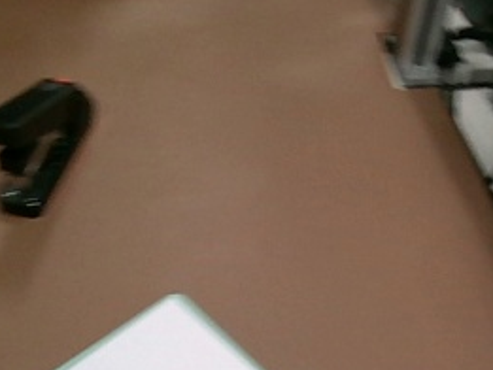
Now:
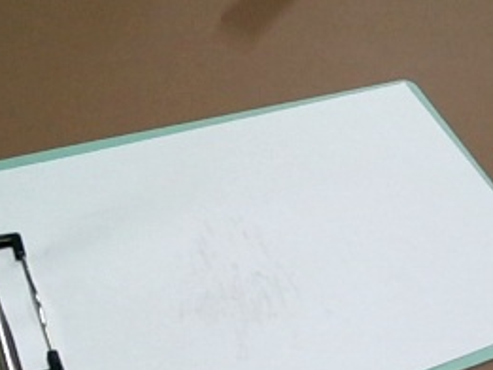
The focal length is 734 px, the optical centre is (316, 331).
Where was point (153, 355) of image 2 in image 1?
out of view
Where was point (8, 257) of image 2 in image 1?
out of view
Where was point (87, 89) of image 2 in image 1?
out of view
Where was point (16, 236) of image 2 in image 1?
out of view
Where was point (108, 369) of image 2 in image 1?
out of view
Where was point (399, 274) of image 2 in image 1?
out of view
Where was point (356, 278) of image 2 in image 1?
out of view
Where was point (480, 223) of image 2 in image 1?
out of view
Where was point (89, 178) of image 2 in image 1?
out of view
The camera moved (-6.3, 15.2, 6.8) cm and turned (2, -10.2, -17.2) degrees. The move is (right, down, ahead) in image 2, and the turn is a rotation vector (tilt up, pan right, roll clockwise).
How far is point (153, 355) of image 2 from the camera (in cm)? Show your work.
In image 1: out of view, so can't triangulate
Depth by eye ≈ 36.3 cm
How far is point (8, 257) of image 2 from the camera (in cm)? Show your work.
In image 1: out of view, so can't triangulate
Depth by eye ≈ 38.2 cm
